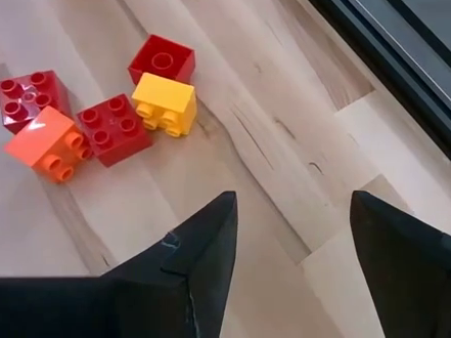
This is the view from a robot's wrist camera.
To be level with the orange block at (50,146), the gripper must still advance 6.9 cm.
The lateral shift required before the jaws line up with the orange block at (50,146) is 12.7 cm to the left.
